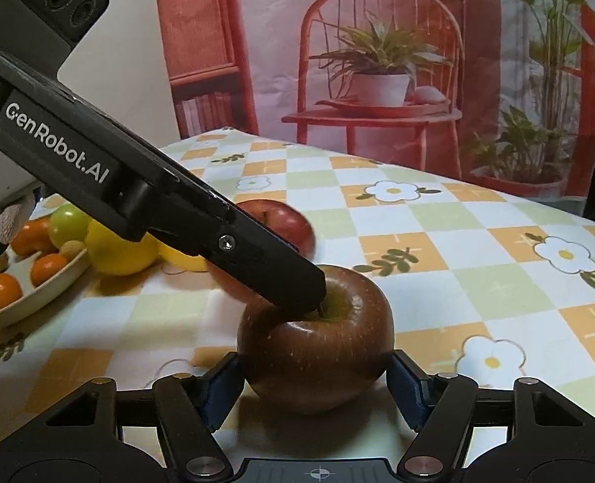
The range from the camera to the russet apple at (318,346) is 0.115 m.
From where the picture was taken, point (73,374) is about 0.185 m away.
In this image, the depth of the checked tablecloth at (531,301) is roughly 0.195 m.
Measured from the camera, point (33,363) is 0.193 m away.
